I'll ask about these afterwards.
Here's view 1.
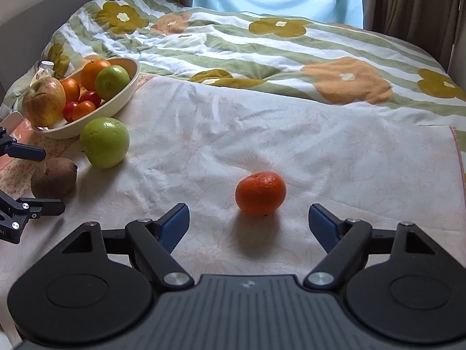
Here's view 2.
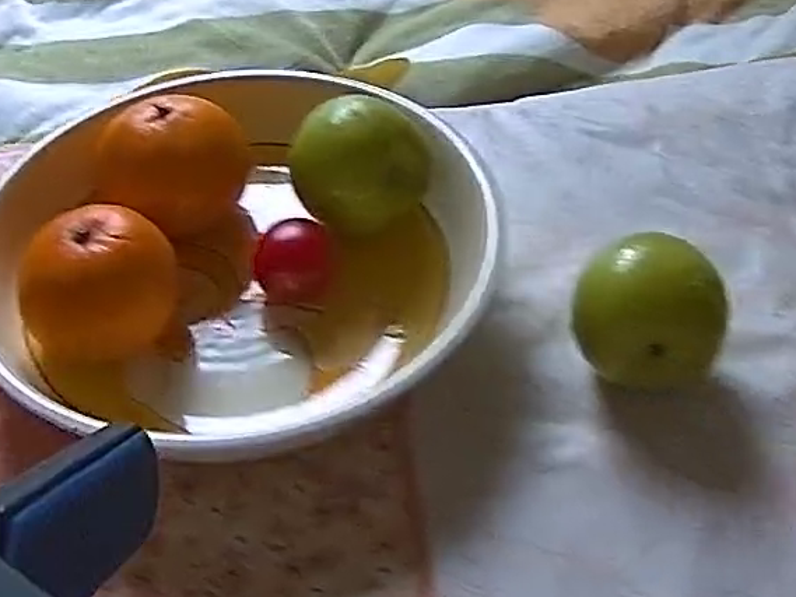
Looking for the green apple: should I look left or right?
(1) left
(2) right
2
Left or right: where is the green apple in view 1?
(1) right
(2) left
2
